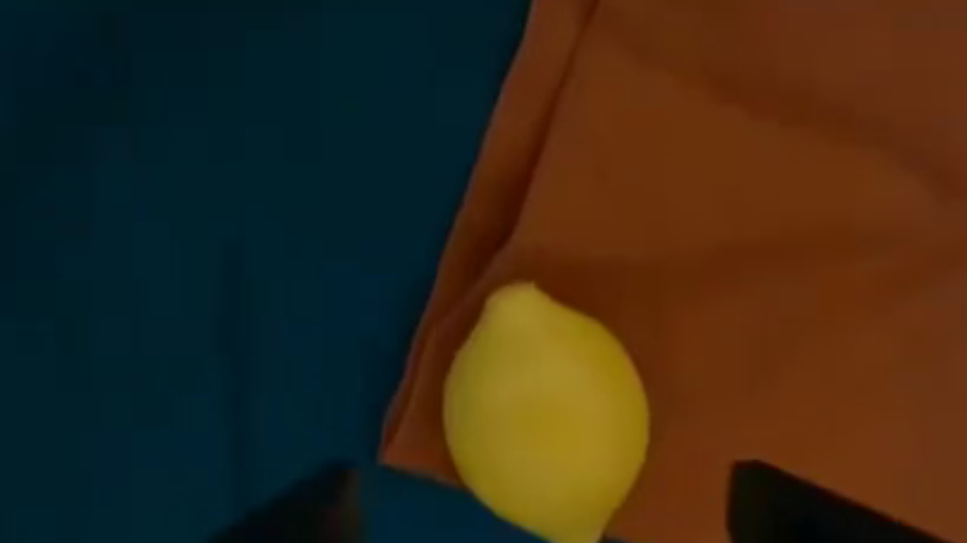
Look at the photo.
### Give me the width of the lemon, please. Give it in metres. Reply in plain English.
About 0.051 m across.

